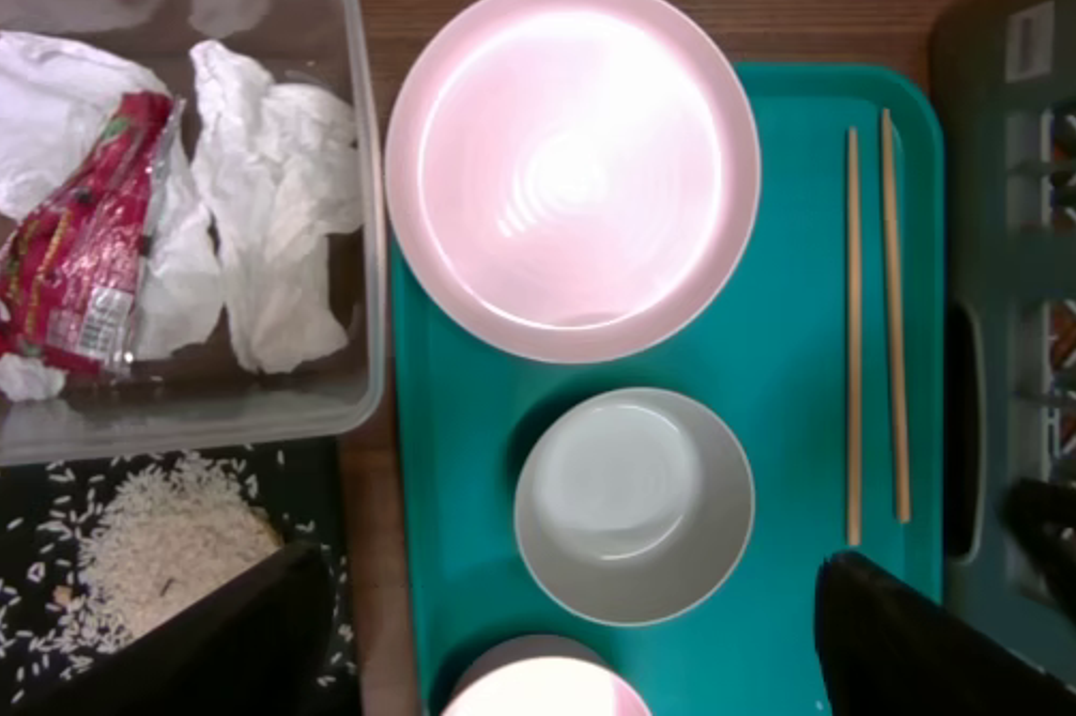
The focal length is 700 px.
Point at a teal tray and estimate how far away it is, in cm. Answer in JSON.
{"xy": [726, 661], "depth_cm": 40.7}
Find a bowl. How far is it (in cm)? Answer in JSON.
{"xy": [634, 501], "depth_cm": 38.6}
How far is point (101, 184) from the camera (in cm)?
30.2
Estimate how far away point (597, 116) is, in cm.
36.0
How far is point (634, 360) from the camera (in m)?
0.384
